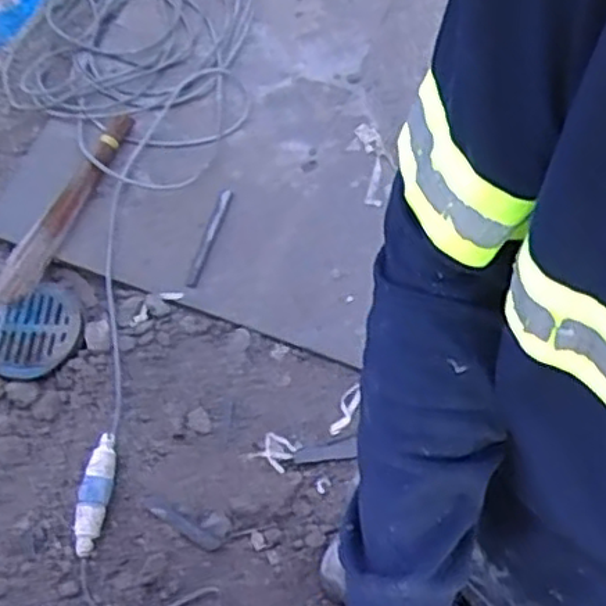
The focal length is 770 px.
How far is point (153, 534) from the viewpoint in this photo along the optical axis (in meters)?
1.311

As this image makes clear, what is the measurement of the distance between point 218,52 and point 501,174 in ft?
4.669

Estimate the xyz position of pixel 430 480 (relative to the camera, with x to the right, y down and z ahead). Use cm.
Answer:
(6.4, 8.8, 39.2)

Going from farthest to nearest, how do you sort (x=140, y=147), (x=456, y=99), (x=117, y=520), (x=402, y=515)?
(x=140, y=147) > (x=117, y=520) > (x=402, y=515) > (x=456, y=99)

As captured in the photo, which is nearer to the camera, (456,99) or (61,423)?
(456,99)

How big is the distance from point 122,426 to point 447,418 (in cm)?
108.1

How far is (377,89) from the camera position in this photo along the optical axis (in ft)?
5.337

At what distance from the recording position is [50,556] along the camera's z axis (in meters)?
1.286

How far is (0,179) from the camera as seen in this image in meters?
1.557

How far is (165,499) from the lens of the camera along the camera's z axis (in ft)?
4.366

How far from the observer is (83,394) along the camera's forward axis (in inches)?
54.81

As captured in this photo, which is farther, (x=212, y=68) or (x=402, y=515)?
(x=212, y=68)

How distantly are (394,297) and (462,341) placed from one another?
43 millimetres

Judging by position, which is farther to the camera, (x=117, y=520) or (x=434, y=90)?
(x=117, y=520)

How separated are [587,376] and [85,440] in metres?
1.190

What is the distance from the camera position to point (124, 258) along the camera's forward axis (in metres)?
1.477

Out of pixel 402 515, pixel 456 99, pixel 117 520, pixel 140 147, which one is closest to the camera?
pixel 456 99

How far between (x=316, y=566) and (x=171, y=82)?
1007 millimetres

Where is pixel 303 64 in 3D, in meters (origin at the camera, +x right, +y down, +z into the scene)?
(0.000, -0.518, 1.652)

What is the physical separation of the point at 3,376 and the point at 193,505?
41.6 cm

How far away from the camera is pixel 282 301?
4.752ft

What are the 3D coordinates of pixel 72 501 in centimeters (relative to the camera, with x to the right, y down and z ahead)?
(-38.9, 33.4, 132.7)

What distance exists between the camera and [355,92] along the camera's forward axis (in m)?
1.638
